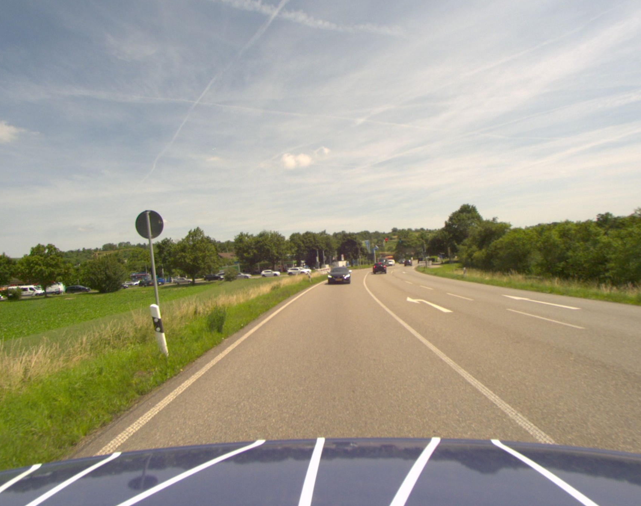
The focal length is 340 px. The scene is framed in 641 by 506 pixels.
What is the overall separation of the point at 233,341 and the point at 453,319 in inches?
239

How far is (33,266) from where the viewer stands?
55.8 meters

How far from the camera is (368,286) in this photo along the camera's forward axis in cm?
2471

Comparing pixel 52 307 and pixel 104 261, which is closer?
pixel 52 307

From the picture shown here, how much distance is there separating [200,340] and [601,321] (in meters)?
10.00

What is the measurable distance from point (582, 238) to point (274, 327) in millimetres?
26948

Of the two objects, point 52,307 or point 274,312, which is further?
point 52,307

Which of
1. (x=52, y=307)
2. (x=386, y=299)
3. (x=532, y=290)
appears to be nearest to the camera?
(x=386, y=299)

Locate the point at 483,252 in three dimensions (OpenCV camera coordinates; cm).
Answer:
(2365, 0, 4935)

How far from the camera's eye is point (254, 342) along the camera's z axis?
24.5 ft

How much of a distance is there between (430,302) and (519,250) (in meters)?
27.3

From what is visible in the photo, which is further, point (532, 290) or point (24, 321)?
point (24, 321)

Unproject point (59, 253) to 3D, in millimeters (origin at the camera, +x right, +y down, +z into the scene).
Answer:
(-45367, 155, 59304)

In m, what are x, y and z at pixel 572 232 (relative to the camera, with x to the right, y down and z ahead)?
(19.79, -1.59, 26.74)

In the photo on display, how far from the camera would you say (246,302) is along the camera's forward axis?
15992 mm

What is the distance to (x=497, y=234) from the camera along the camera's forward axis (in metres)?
44.6

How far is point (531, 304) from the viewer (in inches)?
486

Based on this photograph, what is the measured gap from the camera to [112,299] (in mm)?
45831

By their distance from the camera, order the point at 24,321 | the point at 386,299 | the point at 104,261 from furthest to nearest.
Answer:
the point at 104,261, the point at 24,321, the point at 386,299

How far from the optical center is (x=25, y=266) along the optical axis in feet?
180

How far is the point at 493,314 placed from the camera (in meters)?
10.1

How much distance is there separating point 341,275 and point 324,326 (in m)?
18.6

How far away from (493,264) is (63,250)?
68.6 metres
